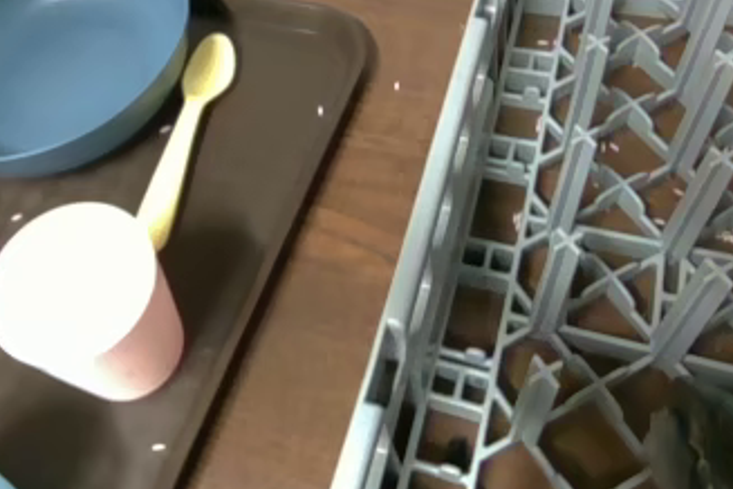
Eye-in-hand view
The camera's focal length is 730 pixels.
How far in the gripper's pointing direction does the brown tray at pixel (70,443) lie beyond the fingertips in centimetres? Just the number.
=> 19.9
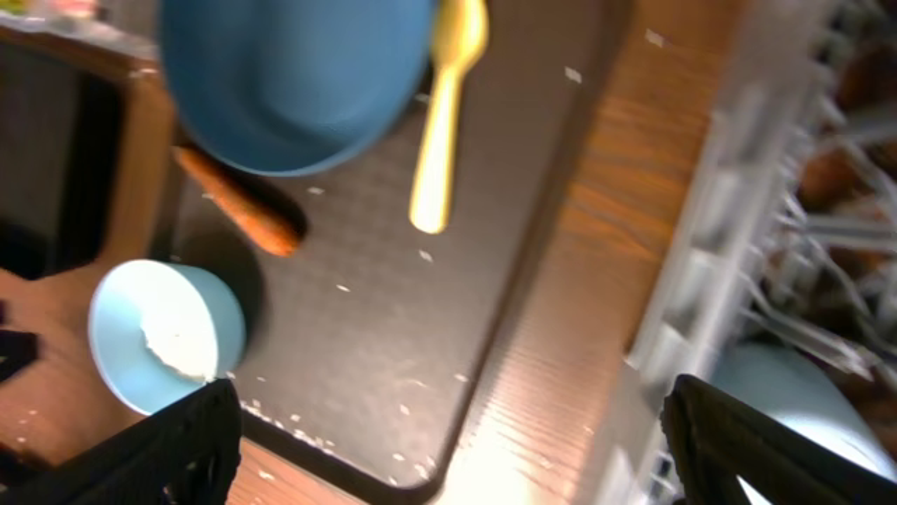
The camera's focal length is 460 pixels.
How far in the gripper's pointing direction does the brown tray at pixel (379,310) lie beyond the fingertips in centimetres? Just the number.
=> 21.4
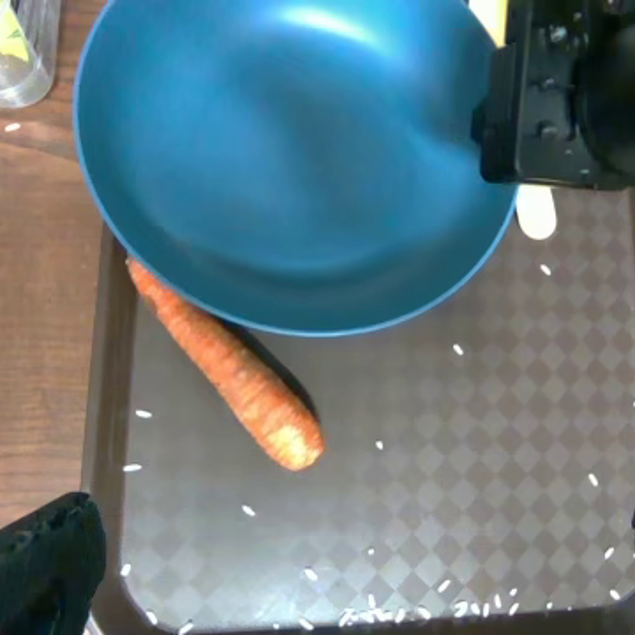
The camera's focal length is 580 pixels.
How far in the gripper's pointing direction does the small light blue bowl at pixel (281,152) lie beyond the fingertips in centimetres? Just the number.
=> 23.4
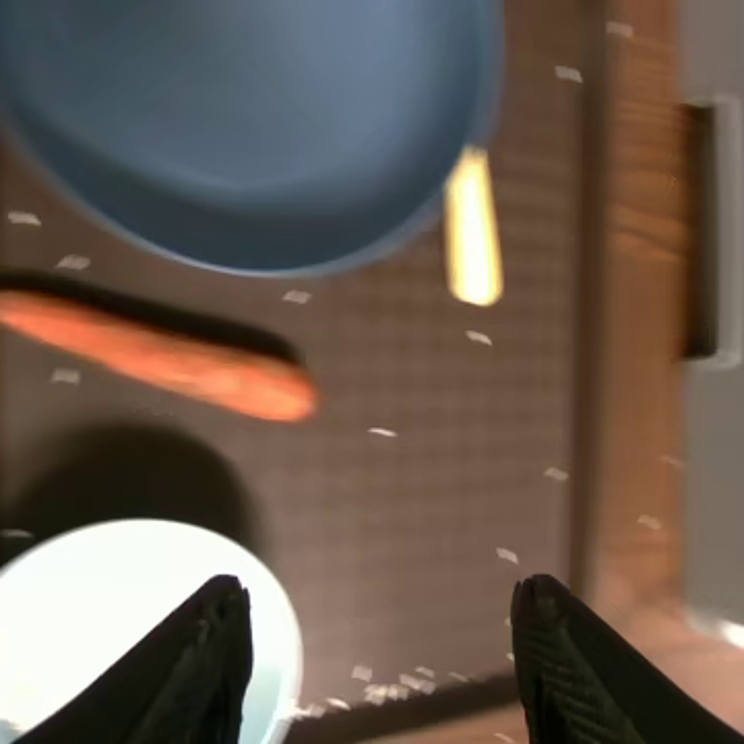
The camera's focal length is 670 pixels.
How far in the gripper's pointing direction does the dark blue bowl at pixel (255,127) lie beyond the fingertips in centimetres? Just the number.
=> 23.4
